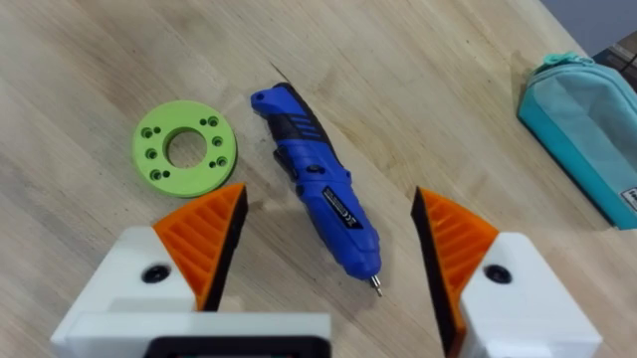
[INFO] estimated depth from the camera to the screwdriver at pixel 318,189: 0.323 m.
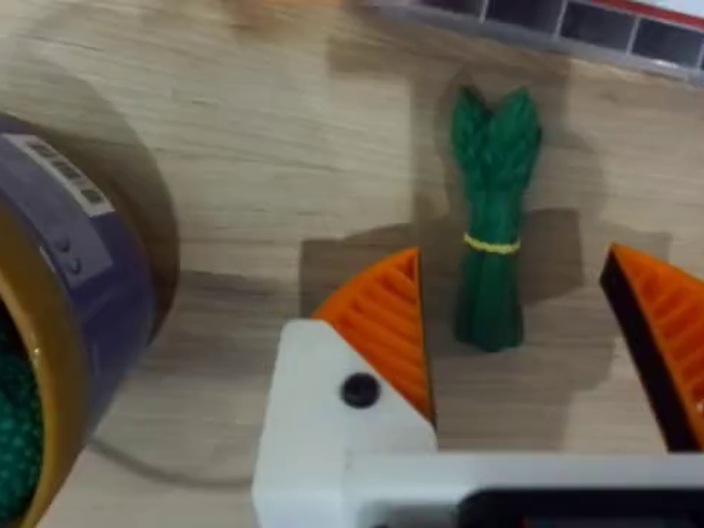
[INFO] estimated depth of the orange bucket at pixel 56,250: 0.129 m.
